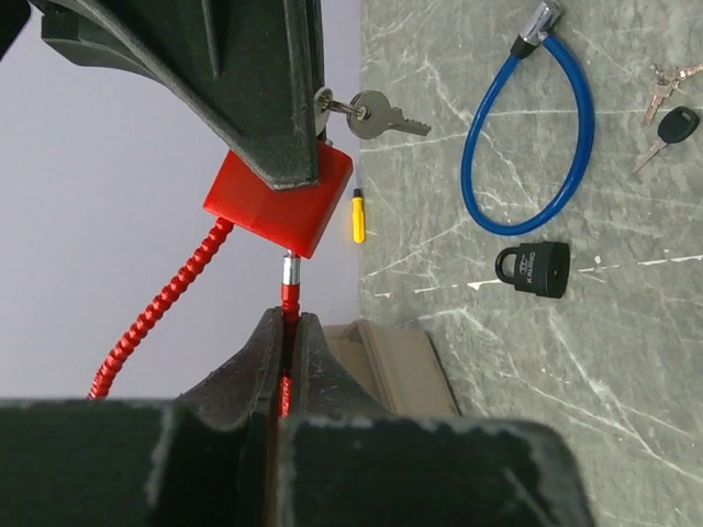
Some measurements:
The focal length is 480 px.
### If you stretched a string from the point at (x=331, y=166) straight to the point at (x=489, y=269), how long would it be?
Around 49.9 centimetres

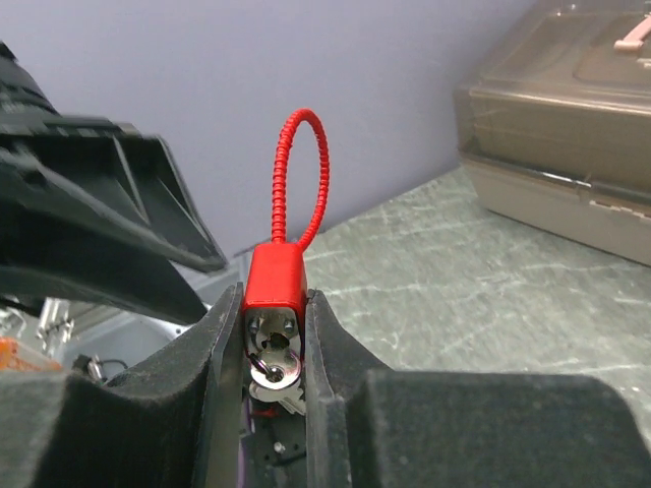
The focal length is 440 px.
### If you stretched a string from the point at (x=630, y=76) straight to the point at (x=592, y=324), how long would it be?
Around 25.6 centimetres

